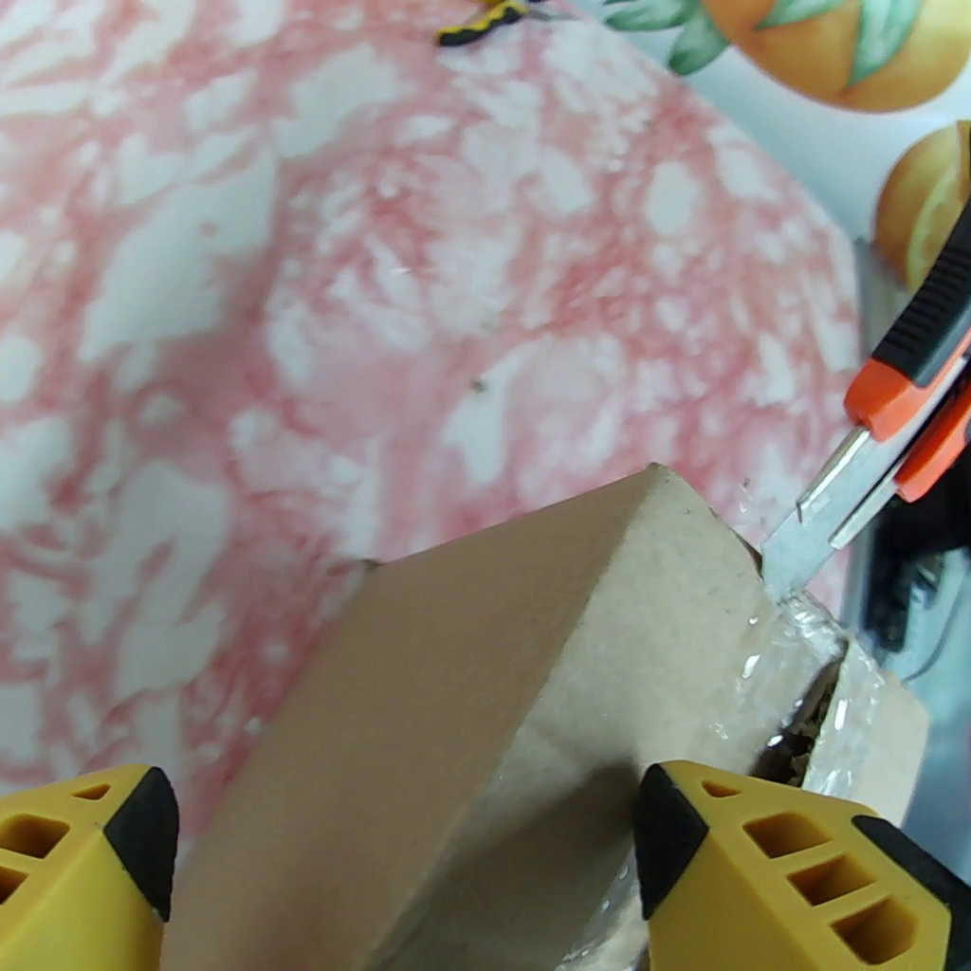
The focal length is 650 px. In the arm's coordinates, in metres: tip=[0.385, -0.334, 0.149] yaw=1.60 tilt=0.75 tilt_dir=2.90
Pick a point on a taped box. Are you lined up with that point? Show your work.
Taped box: at (469, 848)
Where the gripper would land if lowered straight down: (279, 706)
Offset right in the image ~ 0.011 m
Offset up in the image ~ -0.008 m
Image right, in the arm's axes = (cos(yaw), sin(yaw)) = (cos(1.60), sin(1.60)) = (-0.029, 1.000)
Image up, in the arm's axes = (-sin(yaw), cos(yaw)) = (-1.000, -0.029)
Move = offset right * image right + offset up * image up = 0.011 * (-0.029, 1.000) + (-0.008) * (-1.000, -0.029) = (0.008, 0.011) m
Target = tip + move = (0.385, -0.334) + (0.008, 0.011) = (0.393, -0.323) m
Length of the move = sqrt(0.008**2 + 0.011**2) = 0.014 m
Lined up (within 0.02 m)? 0.014 < 0.02, so yes
